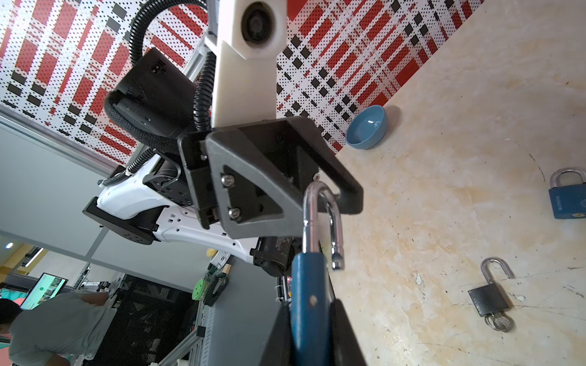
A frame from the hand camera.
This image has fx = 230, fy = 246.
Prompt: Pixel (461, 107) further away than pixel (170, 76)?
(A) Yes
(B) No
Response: A

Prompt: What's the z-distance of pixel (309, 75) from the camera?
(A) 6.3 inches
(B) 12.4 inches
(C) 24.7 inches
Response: C

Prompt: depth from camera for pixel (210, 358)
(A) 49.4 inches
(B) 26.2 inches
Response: B

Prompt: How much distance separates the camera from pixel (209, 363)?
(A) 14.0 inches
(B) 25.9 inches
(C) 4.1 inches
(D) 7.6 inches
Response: B

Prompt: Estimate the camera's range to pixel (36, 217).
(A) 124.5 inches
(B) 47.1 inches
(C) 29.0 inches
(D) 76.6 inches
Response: C

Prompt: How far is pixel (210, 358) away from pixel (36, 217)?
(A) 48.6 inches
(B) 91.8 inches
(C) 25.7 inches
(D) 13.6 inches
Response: C

